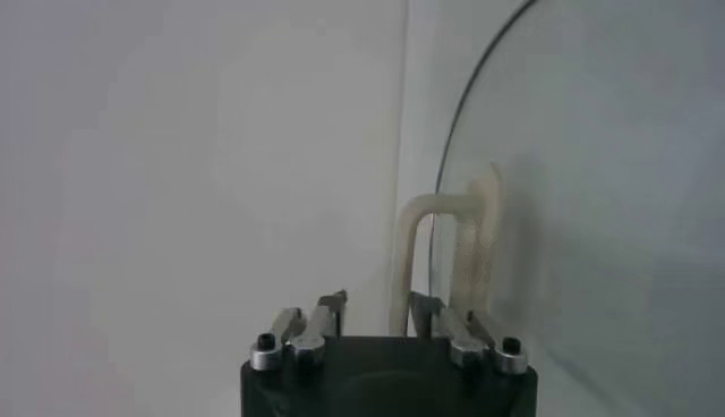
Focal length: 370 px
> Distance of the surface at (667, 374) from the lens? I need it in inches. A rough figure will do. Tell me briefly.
In camera coordinates, the surface at (667, 374) has a depth of 4 inches.
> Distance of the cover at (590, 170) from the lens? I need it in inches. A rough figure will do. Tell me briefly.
In camera coordinates, the cover at (590, 170) has a depth of 6 inches.
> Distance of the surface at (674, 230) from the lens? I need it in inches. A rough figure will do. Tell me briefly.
In camera coordinates, the surface at (674, 230) has a depth of 4 inches.
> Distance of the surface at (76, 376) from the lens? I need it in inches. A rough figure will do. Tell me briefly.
In camera coordinates, the surface at (76, 376) has a depth of 20 inches.
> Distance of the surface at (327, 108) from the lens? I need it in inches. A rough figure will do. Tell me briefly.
In camera coordinates, the surface at (327, 108) has a depth of 19 inches.
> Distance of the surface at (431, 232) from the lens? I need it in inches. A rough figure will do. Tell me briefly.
In camera coordinates, the surface at (431, 232) has a depth of 14 inches.
